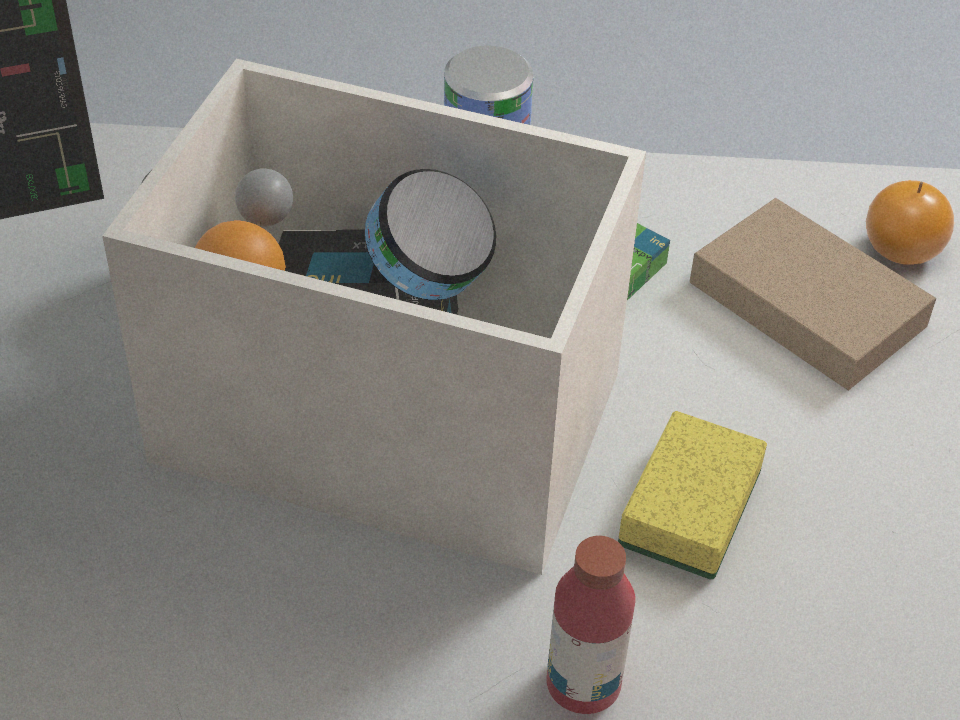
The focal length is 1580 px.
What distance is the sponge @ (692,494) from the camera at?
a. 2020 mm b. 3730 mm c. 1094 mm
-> c
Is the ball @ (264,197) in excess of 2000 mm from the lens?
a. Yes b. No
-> b
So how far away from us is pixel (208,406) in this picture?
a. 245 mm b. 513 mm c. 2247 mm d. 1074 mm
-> d
